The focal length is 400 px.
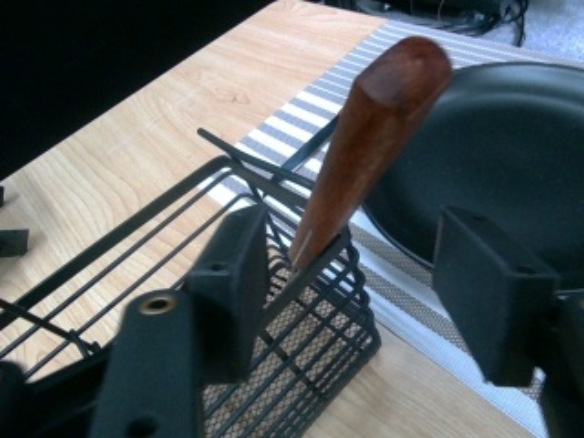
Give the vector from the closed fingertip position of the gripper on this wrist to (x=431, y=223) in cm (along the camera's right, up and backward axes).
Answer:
(7.8, 0.3, -14.8)

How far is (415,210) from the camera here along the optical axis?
26.8cm

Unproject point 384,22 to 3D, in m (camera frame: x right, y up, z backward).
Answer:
(0.107, 0.228, -0.454)

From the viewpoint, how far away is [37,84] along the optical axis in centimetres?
81.9

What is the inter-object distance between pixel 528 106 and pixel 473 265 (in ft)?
0.909

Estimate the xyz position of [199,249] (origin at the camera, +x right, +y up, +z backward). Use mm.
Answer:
(-71, -23, -312)

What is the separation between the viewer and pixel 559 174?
0.258 m

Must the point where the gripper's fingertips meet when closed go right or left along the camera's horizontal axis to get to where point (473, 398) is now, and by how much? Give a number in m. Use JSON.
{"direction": "right", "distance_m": 0.079}

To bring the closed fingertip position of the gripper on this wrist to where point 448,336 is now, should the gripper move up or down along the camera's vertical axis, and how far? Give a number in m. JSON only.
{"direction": "down", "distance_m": 0.061}

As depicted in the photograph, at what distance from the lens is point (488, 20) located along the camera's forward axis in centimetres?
137.7

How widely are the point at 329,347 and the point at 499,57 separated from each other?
315 millimetres

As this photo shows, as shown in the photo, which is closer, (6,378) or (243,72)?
(6,378)

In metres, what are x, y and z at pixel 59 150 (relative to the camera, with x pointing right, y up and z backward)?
(-0.266, 0.078, -0.467)

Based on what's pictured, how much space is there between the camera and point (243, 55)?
19.32 inches

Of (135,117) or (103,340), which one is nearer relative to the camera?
(103,340)

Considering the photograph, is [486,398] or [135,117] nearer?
[486,398]

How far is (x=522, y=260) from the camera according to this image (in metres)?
0.072

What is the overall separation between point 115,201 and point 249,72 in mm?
209

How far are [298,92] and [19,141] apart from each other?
71.4 centimetres

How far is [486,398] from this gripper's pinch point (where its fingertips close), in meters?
0.149

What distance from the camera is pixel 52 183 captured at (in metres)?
0.427

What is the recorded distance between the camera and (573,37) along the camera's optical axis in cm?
122.7

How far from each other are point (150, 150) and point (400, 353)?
0.319 meters

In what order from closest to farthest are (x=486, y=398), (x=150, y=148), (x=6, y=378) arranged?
1. (x=6, y=378)
2. (x=486, y=398)
3. (x=150, y=148)

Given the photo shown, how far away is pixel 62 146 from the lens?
468mm

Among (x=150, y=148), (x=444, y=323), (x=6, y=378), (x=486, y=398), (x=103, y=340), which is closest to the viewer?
(x=6, y=378)

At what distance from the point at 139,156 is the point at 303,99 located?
17.8 cm
